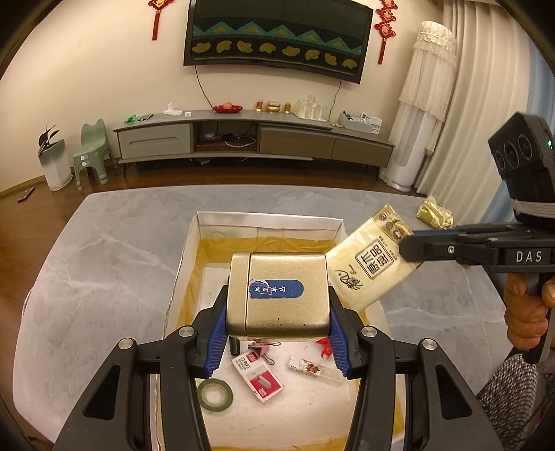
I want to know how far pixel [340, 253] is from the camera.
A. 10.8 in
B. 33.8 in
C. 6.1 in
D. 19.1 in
C. 6.1 in
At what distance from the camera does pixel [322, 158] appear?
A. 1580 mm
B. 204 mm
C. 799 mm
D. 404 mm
A. 1580 mm
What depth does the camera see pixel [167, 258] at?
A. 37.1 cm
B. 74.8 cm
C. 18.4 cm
A. 37.1 cm
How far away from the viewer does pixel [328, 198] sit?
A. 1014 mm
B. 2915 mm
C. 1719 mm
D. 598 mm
D. 598 mm
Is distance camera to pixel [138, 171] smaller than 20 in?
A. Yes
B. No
B. No
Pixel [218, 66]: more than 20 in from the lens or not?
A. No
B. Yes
B. Yes
